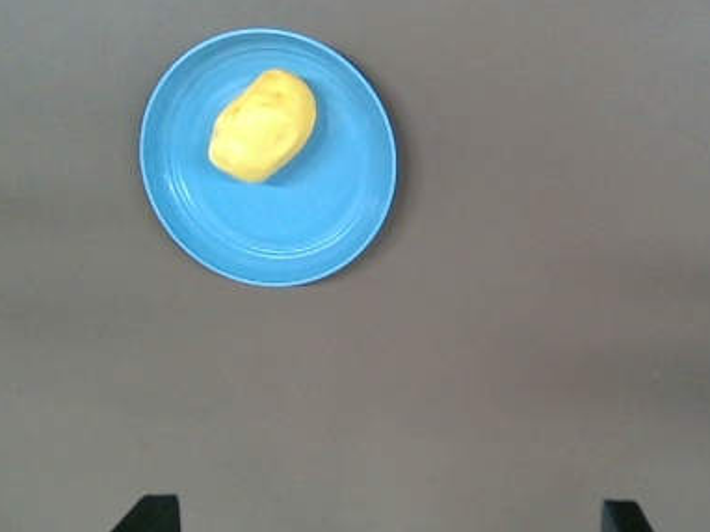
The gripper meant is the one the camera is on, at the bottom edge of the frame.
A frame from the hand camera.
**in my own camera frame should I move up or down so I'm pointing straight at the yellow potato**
Up.

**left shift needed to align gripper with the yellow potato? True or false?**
True.

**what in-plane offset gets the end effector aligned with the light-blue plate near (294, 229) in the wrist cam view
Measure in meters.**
0.108 metres to the left / 0.029 metres up.

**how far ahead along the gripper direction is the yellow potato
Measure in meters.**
0.377 metres.

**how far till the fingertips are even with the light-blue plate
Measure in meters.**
0.431 metres.

